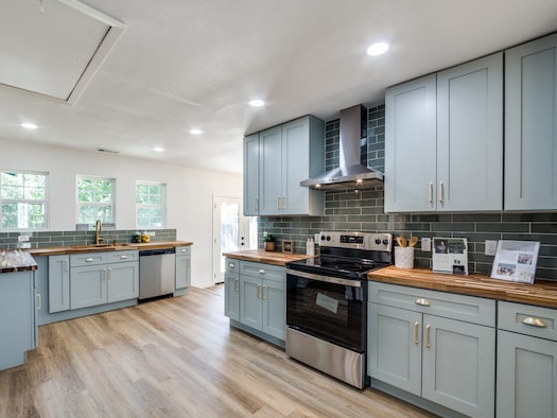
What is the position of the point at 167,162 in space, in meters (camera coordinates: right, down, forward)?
(-2.18, -0.89, 5.23)

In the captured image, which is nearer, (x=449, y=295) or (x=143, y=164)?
(x=449, y=295)

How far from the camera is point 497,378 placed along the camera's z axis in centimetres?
172

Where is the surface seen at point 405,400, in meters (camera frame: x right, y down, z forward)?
(0.93, 1.41, 2.09)

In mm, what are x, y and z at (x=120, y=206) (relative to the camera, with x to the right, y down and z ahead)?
(-2735, -45, 4561)

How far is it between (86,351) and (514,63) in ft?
14.0

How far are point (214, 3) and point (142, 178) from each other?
4.14m

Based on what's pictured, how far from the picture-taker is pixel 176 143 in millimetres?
3904

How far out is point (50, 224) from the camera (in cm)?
382

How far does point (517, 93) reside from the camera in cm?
191

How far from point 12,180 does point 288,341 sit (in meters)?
4.28

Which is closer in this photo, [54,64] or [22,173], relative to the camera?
[54,64]

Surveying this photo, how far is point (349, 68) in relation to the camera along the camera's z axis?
209 centimetres

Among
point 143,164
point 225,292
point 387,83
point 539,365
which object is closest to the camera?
point 539,365

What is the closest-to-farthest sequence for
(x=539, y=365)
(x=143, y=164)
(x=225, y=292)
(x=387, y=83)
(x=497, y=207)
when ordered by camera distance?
(x=539, y=365) < (x=497, y=207) < (x=387, y=83) < (x=225, y=292) < (x=143, y=164)

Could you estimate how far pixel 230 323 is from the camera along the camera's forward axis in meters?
3.40

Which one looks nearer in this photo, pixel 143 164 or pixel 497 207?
pixel 497 207

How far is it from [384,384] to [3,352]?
3258mm

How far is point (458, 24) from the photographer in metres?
1.67

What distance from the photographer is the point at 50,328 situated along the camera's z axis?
126 inches

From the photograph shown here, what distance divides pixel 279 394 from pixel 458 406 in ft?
3.89

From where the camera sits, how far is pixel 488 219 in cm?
224

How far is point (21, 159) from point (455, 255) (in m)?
5.23
